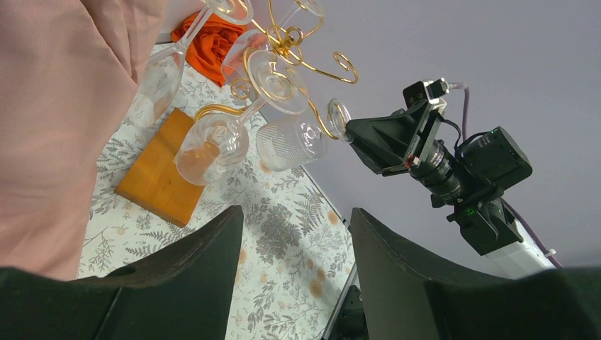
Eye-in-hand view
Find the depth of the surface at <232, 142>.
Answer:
~339 mm
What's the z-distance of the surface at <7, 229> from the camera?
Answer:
~324 mm
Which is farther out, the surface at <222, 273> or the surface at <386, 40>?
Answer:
The surface at <386, 40>
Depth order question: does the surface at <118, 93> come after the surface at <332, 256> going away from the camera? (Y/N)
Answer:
N
